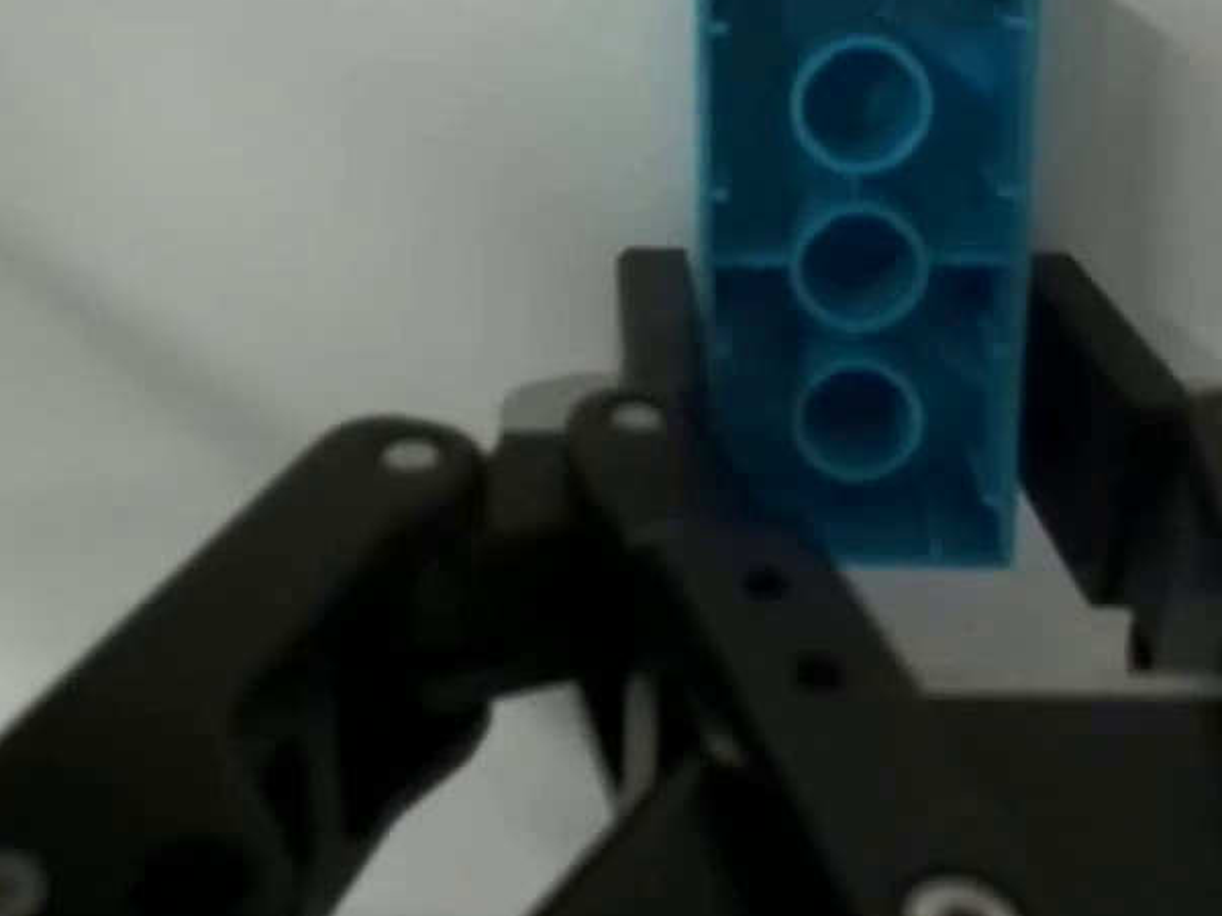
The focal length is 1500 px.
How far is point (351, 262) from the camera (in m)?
0.178
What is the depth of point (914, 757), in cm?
7.8
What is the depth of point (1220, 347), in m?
0.170
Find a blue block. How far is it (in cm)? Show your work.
Position in the image: (872, 29)
Opposite edges: (698, 248), (1027, 248)
Size in the image = 1027 − 698 = 329 px
Actual size ≈ 3.1 cm
Distance = focal length × actual size / size in the image = 1500 × 3.1 / 329 = 14.1 cm
